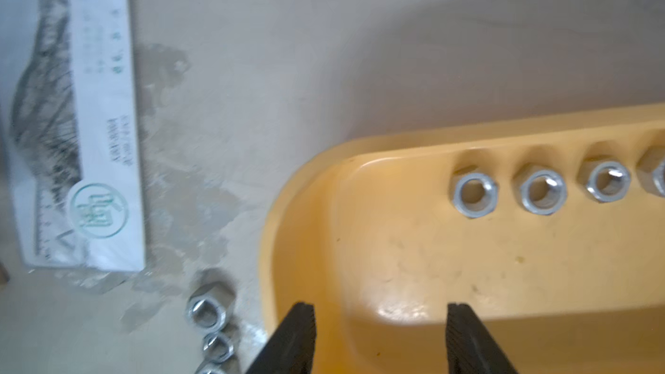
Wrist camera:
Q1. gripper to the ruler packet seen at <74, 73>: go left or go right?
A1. left

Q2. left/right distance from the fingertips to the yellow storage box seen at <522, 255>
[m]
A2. right: 0.081 meters

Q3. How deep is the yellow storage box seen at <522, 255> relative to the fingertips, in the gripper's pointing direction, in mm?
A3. ~77 millimeters

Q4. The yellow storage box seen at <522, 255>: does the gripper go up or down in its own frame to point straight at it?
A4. down

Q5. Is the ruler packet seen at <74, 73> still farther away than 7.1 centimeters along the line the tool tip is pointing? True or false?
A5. true

